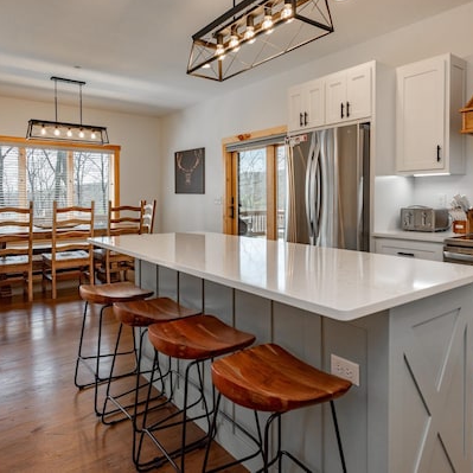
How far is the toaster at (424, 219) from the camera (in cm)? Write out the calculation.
Endpoints: (399, 218), (449, 220)
Real size ≈ 38.8 cm
Apparent size = √((449 − 399)² + (220 − 218)²) = 50 px
Focal length ≈ 410 px
Distance = focal length × real size / apparent size = 410 × 38.8 / 50 = 318.2 cm
